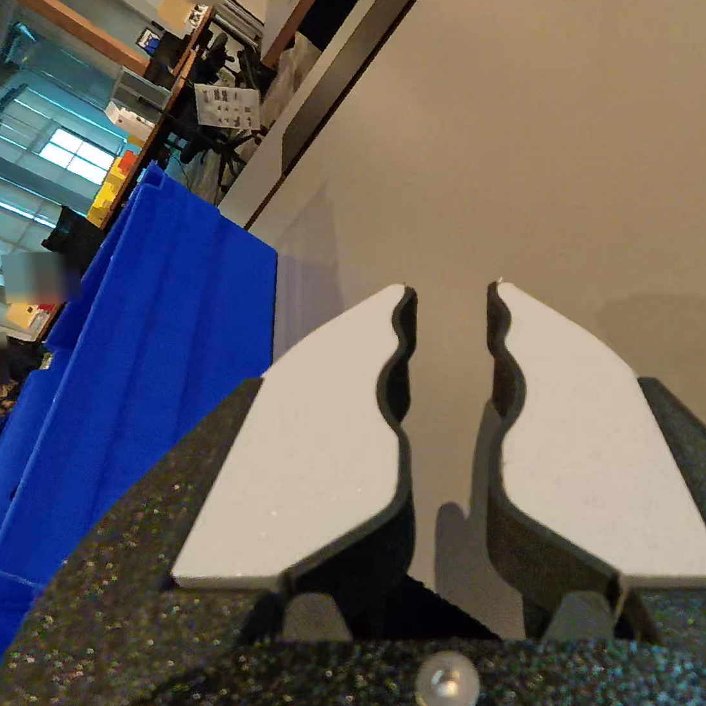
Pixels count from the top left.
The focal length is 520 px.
How much distance separates the camera from the spot at pixel x=488, y=255?

Roughly 20.3 centimeters.

Length of the straight line joining the spot at pixel x=542, y=217 and the spot at pixel x=654, y=43?

Roughly 7.3 centimeters.

the depth at the spot at pixel x=333, y=48?

Roughly 55.0 centimeters.

Is distance camera to the spot at pixel x=448, y=263 smaller than 16 centimeters?

No.

Are the camera and the spot at pixel x=477, y=436 separated by more than 27 centimeters?

No.

